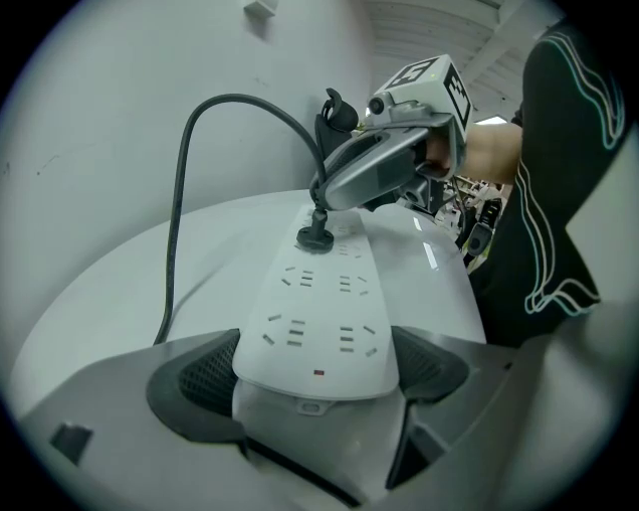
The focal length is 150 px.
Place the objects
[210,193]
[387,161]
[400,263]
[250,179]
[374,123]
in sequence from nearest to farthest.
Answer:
[387,161]
[374,123]
[400,263]
[210,193]
[250,179]

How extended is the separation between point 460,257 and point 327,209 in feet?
0.979

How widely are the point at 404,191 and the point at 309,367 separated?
198 mm

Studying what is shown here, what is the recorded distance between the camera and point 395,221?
12.50 inches

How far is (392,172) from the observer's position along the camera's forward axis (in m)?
0.100

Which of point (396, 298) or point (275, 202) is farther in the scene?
point (275, 202)

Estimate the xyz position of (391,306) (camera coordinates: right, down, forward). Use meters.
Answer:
(0.072, 0.051, 0.139)

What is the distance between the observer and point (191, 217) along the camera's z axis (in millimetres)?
234

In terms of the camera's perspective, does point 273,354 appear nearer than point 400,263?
Yes

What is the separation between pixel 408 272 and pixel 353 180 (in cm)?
14.7

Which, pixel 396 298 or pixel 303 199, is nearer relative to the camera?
pixel 396 298

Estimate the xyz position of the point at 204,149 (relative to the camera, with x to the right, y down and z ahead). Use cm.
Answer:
(-26.4, -24.3, 25.6)

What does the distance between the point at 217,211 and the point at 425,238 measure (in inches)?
16.55

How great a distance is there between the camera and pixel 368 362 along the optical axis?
0.070m

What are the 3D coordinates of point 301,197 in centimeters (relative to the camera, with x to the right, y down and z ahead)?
(-4.5, -14.7, 36.9)

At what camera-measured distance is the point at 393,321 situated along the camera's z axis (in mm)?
125

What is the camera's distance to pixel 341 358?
0.071 meters

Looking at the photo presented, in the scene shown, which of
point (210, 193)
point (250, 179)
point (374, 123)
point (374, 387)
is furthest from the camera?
point (250, 179)

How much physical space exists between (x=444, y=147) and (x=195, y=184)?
0.443 metres

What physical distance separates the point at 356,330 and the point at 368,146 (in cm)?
16.6

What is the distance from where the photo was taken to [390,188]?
0.354 feet

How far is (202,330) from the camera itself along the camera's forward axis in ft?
0.326

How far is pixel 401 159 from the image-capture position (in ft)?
0.310
